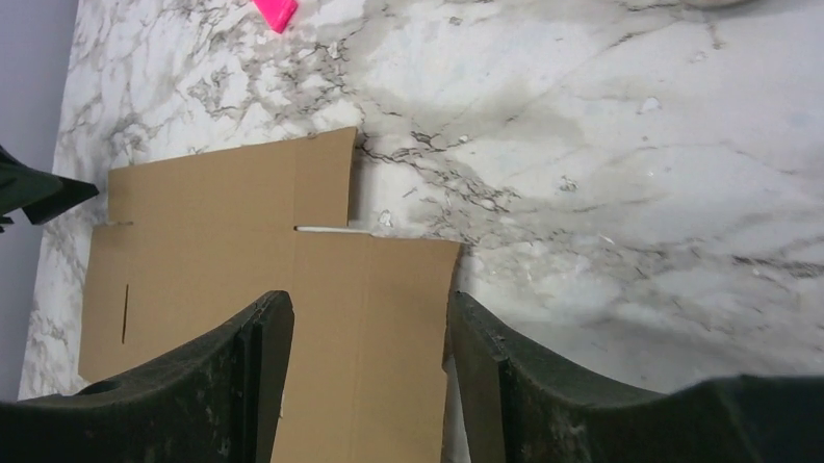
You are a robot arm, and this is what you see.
Does the bare cardboard @ (203, 246) lie left or right of the jaws?
Answer: Left
What forward advance puts the fingertips level with the bare cardboard @ (203, 246)? Round it.
Answer: 15 cm
